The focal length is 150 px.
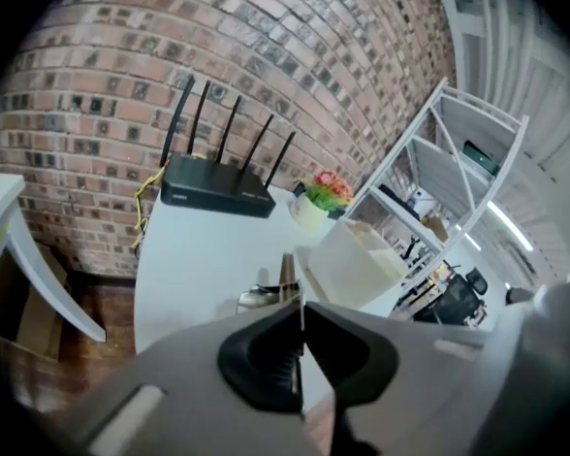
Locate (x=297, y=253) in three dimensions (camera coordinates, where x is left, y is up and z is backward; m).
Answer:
(-0.027, -0.057, -0.320)

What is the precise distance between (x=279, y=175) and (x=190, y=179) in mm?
380

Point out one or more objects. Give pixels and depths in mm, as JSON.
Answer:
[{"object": "container", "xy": [355, 264], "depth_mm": 203}]

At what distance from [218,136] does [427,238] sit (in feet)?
3.13

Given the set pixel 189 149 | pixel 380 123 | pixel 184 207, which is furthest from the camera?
pixel 380 123

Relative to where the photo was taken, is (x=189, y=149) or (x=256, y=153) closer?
(x=189, y=149)

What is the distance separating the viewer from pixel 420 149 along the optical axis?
0.65 m

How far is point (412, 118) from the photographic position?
576 millimetres

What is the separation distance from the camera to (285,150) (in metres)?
0.38

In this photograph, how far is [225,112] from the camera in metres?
0.34

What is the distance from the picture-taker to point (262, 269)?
0.24 metres

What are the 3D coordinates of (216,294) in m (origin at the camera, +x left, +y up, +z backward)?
(0.087, -0.083, -0.167)

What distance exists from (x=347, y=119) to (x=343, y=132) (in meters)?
0.06

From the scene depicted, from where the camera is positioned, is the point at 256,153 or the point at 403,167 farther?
the point at 403,167

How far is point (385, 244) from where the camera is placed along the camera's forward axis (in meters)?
0.32

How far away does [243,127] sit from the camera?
39.4cm

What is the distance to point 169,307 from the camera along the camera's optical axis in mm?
125

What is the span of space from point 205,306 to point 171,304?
40 millimetres
